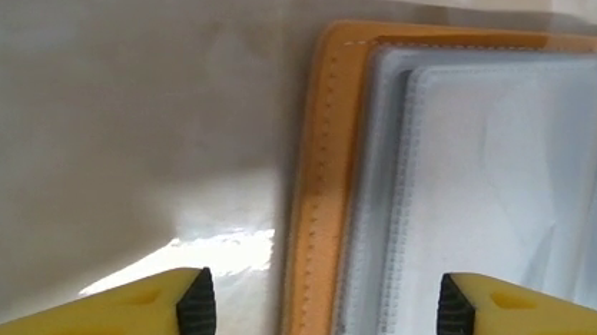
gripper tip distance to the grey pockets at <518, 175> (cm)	6.2
